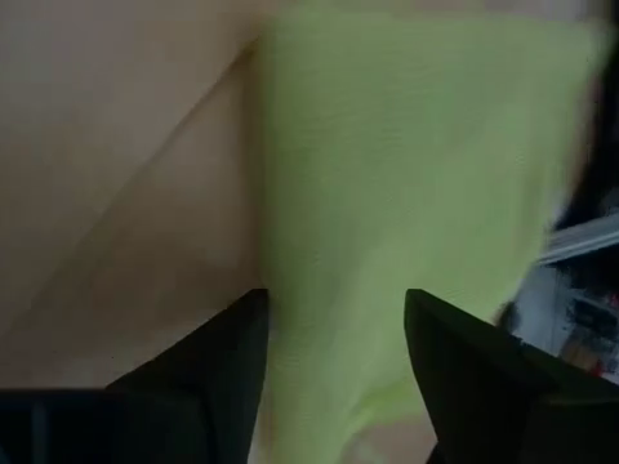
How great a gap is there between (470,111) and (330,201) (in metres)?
0.085

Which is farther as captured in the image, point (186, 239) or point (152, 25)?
point (186, 239)

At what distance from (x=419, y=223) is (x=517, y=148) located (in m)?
0.098

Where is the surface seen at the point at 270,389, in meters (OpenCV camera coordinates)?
(-0.013, 0.051, 0.133)

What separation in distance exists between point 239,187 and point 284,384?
7.4cm

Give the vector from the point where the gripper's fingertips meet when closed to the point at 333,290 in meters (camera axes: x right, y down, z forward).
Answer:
(-0.001, -0.002, 0.022)

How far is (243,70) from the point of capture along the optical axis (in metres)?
0.081

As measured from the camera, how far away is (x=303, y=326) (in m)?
0.127

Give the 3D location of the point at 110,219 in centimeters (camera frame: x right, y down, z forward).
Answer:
(-3.5, -0.2, 7.3)

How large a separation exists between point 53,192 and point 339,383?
0.392ft

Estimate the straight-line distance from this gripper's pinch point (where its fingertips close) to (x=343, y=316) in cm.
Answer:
3.2

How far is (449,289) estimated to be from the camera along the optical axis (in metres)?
0.208

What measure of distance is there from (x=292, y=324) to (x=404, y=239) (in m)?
0.056

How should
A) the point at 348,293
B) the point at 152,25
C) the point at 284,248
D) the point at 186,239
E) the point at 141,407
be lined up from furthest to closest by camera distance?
1. the point at 348,293
2. the point at 284,248
3. the point at 186,239
4. the point at 152,25
5. the point at 141,407

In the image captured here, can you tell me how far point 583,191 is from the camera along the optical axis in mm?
382

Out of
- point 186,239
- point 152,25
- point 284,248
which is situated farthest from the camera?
point 284,248

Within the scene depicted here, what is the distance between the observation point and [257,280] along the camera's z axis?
10.8 cm

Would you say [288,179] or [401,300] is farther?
[401,300]

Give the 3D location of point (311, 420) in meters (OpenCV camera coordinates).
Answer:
(0.001, 0.068, 0.148)

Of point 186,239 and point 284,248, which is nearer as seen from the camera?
point 186,239

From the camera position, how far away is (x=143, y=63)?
0.221ft

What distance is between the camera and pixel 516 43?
18.3cm

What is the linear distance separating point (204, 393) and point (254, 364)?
0.098 feet

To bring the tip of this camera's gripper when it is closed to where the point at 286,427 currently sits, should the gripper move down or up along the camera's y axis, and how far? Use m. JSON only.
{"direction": "down", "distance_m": 0.047}

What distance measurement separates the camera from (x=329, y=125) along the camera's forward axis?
0.344 feet

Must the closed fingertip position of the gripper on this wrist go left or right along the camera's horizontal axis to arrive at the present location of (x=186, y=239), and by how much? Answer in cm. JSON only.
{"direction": "left", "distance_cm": 3.4}

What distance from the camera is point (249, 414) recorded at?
83 millimetres
